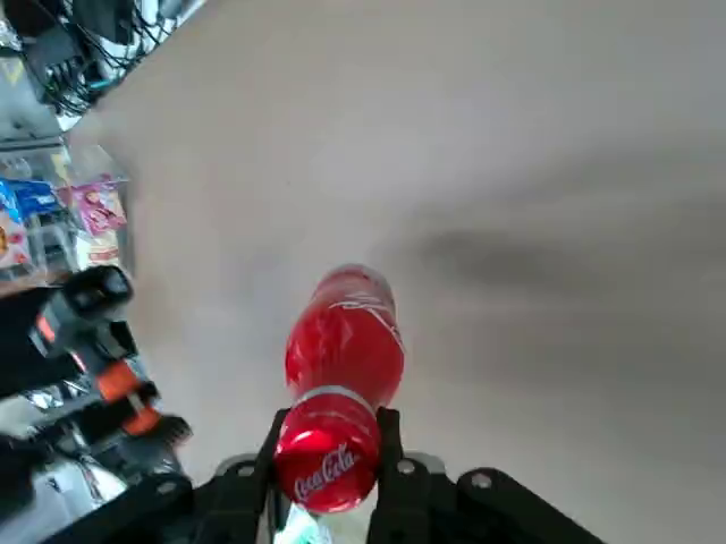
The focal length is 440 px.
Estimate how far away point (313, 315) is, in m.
0.190
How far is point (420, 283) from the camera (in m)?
0.565
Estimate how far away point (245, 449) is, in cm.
107.2
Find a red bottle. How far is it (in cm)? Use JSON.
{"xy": [346, 363], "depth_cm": 16.4}
